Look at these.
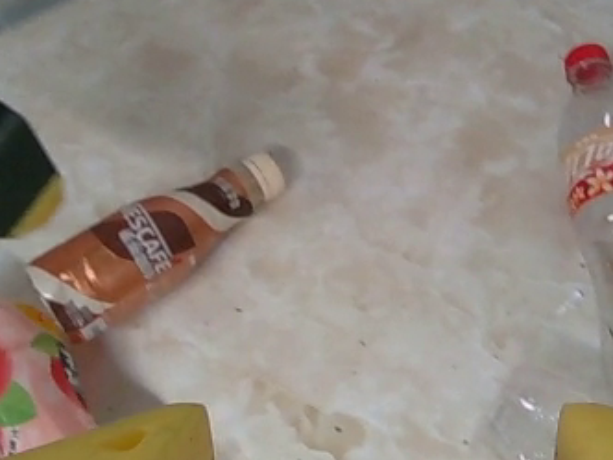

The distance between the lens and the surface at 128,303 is 0.45 meters.
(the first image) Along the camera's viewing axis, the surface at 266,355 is 0.45 meters out.
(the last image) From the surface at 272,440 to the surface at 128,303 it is 0.12 meters.
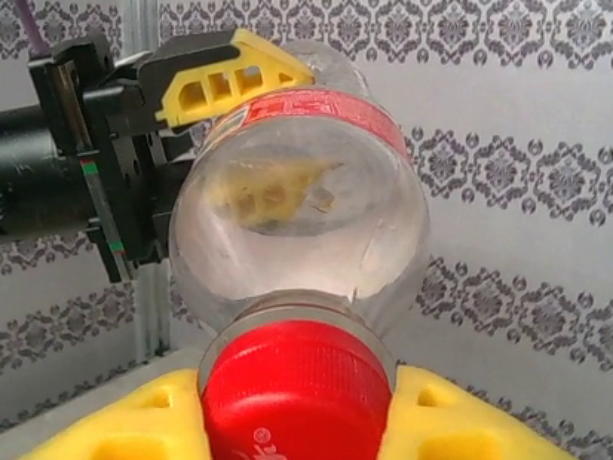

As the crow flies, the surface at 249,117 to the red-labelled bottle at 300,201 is 0.03 meters.
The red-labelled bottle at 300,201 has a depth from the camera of 0.13 meters.
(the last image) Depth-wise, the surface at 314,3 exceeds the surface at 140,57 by 0.39 meters.
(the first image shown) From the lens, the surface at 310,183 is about 0.51 meters away.
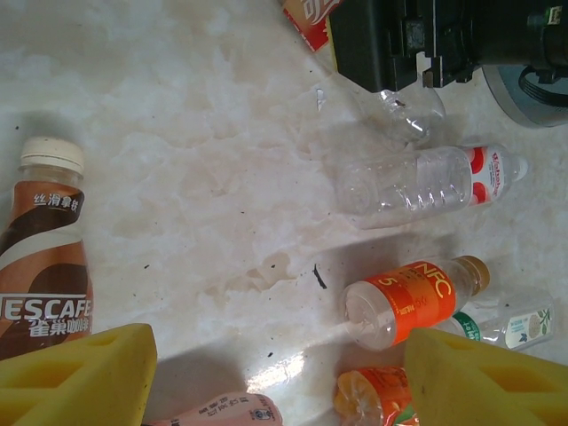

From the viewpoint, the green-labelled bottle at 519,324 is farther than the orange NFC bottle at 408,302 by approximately 0.06 meters.
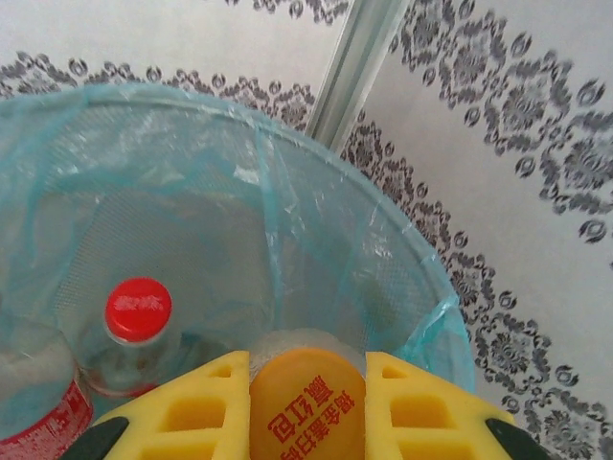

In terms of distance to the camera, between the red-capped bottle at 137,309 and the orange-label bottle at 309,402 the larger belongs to the red-capped bottle.
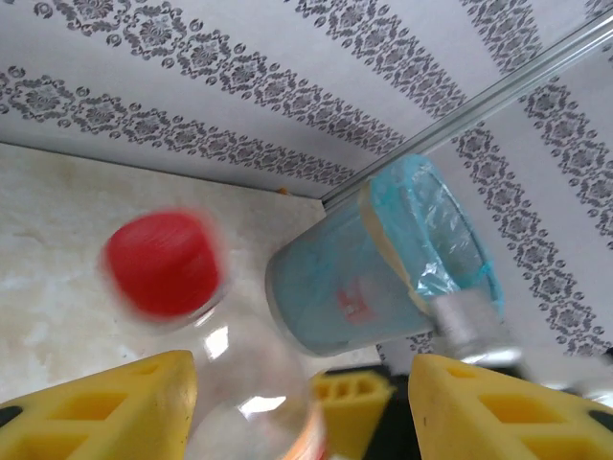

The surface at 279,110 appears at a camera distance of 0.56 meters.
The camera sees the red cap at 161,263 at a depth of 0.10 meters.
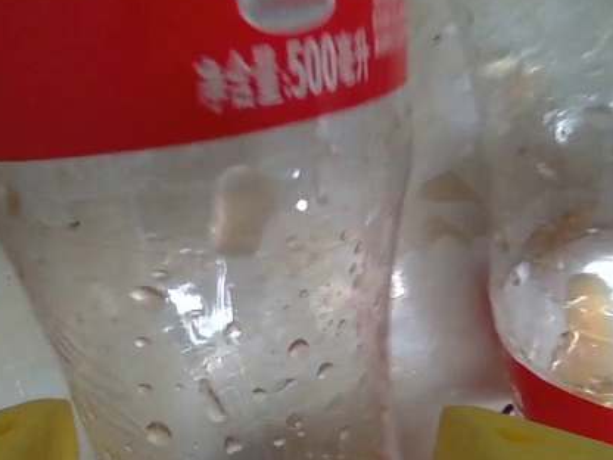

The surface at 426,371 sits 0.15 meters from the camera.
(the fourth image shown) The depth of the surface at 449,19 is 0.30 meters.
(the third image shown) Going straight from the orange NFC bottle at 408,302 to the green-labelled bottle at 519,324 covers 0.15 meters.
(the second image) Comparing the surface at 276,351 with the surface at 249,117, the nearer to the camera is the surface at 276,351.
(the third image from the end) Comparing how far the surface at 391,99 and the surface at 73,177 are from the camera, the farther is the surface at 391,99.
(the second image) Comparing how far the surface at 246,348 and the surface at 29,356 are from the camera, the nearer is the surface at 246,348.
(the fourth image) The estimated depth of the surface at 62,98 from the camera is 0.19 meters.
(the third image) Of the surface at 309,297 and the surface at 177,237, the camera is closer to the surface at 177,237.
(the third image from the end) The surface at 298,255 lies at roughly 0.26 meters from the camera.
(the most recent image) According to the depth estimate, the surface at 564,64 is 0.13 meters from the camera.
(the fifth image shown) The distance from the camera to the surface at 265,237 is 0.68 meters.
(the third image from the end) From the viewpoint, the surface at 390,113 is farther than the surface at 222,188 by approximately 0.12 meters.
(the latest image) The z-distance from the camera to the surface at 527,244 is 0.15 meters.
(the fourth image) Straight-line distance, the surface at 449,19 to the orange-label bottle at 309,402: 0.32 meters.
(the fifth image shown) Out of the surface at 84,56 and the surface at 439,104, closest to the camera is the surface at 84,56.
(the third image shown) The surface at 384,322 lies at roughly 0.27 meters from the camera.
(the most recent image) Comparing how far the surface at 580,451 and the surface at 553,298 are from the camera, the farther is the surface at 553,298.
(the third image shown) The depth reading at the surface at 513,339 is 0.34 meters.
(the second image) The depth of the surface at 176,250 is 0.14 meters.
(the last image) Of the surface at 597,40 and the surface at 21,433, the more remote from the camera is the surface at 597,40.
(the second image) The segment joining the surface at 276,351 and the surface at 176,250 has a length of 0.06 meters.
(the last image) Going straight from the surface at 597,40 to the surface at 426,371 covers 0.09 meters.
